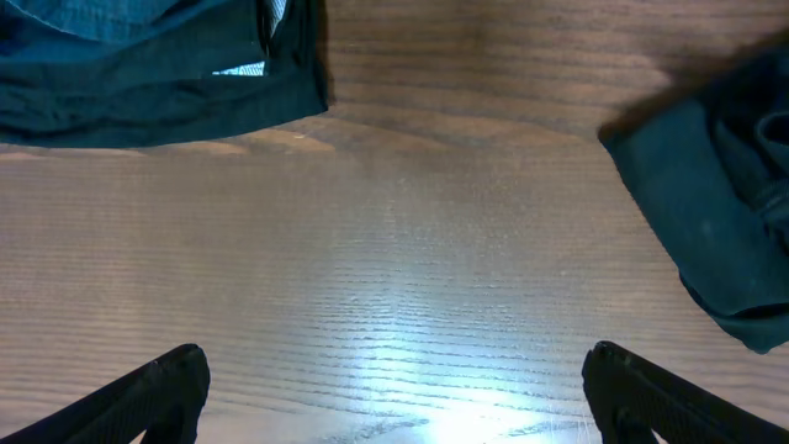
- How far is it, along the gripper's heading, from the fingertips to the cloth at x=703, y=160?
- Close to 0.15m.
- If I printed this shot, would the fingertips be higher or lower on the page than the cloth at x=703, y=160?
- In the shot, the fingertips appear lower than the cloth at x=703, y=160.
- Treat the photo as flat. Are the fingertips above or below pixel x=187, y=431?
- The fingertips appear above pixel x=187, y=431 in the photo.
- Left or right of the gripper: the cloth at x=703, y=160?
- Right.
